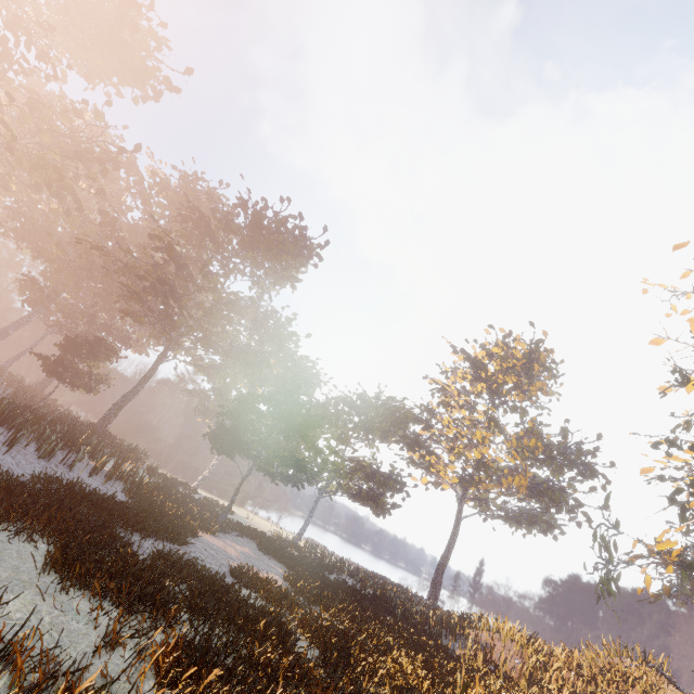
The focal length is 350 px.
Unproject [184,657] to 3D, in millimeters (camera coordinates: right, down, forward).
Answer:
(-2701, 5176, 5781)

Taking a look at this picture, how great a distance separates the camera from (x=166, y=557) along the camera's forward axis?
31.8 ft

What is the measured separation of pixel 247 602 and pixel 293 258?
2958 centimetres

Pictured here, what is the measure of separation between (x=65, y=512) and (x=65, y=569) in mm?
2752

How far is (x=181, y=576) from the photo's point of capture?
8.87 m

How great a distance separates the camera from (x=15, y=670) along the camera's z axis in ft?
13.4

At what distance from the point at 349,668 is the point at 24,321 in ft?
169

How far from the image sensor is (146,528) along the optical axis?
11586 millimetres

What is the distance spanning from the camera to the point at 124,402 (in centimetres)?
2955

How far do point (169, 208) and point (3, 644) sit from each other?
5261cm

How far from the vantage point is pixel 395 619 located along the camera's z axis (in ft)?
55.3

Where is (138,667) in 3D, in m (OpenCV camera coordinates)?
(-3.13, 4.81, 5.21)

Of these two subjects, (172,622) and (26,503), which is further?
(26,503)

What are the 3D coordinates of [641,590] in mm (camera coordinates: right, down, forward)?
(14423, 11927, 17000)

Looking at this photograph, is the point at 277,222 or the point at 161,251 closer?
the point at 161,251

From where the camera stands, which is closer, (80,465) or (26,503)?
(26,503)

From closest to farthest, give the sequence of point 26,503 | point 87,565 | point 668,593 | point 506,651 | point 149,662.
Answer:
point 149,662, point 87,565, point 26,503, point 506,651, point 668,593

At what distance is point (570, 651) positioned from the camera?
19328 mm

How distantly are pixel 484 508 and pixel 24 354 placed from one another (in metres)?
60.9

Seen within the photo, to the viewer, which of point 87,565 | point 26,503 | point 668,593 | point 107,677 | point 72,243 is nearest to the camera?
point 107,677

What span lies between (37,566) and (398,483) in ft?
119

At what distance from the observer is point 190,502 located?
21250 millimetres

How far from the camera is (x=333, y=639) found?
1000 cm
